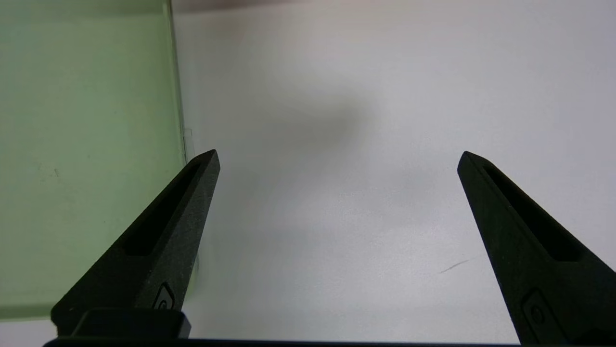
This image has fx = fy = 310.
- Depth reading at the point at (x=109, y=271) in inches?
= 2.6
- How far apart, point to point, are the point at (x=109, y=271) and the tray located at (x=87, y=121) in inches?
= 8.9
- Give me the depth of the tray located at (x=87, y=121). I need it in inches.
= 9.5
- What is the distance between the camera and the point at (x=83, y=201) in inches?
= 9.7
- For this image, determine the depth of the point at (x=417, y=262). I need it in inches.
= 9.5
- Which has the lower depth value, the point at (x=550, y=281) or the point at (x=114, y=180)?
= point at (x=550, y=281)
